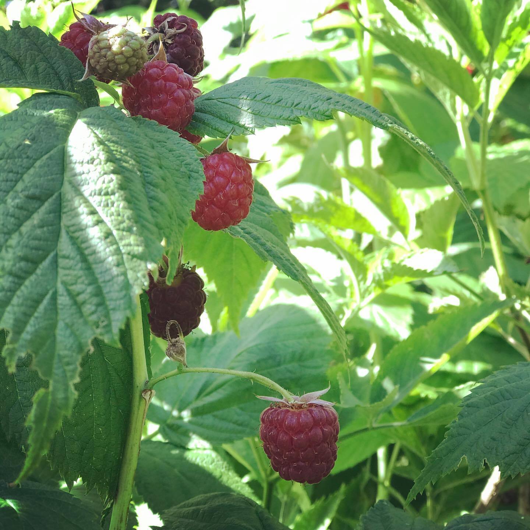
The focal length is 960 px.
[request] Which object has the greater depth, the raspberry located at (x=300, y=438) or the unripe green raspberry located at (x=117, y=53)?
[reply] the raspberry
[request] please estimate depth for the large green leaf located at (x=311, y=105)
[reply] I'd estimate 218 millimetres.
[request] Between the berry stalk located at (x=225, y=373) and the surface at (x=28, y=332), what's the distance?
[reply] Around 64 millimetres, point to point.
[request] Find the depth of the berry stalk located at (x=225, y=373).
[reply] The depth is 225 millimetres.
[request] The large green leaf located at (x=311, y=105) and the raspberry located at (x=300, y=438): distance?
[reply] I get 85 millimetres.
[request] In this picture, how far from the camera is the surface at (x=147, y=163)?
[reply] Approximately 198 millimetres.
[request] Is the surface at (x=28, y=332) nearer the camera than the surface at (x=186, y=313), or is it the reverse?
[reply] The surface at (x=28, y=332), I think.
